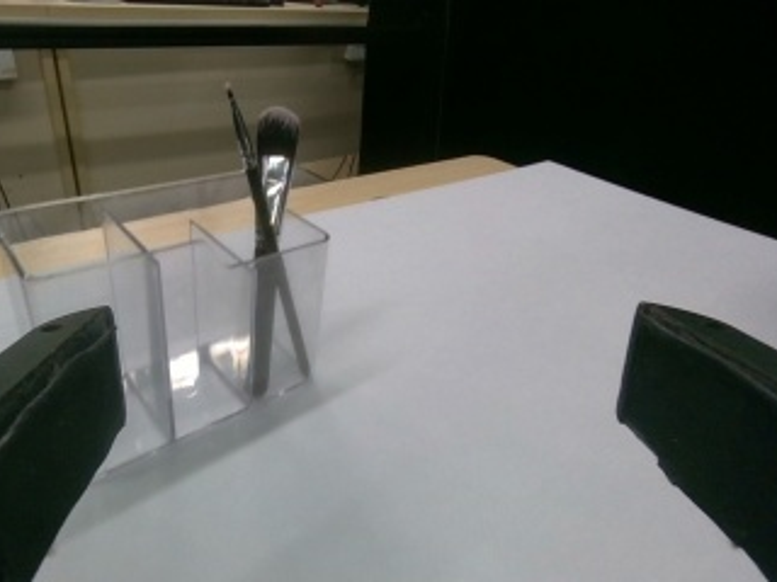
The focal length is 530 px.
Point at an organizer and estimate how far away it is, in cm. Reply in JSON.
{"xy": [210, 297], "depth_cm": 21.2}
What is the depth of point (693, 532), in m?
0.223
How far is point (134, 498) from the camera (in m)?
0.217
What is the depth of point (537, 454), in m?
0.254
